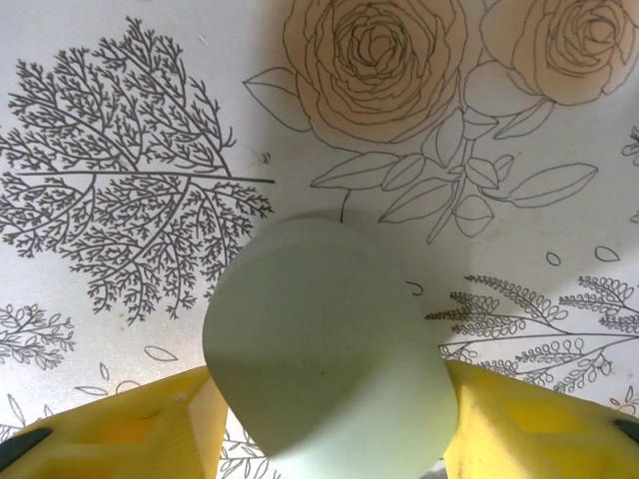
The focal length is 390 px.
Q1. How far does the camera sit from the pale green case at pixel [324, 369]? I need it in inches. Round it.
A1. approx. 3 inches

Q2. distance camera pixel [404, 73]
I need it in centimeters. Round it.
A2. approx. 8 centimeters

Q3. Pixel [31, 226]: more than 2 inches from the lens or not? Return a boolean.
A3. true

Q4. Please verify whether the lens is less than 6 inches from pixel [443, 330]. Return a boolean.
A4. true

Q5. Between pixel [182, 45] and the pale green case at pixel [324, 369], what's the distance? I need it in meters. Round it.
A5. approx. 0.07 meters

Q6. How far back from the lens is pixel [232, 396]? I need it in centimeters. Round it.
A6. approx. 7 centimeters

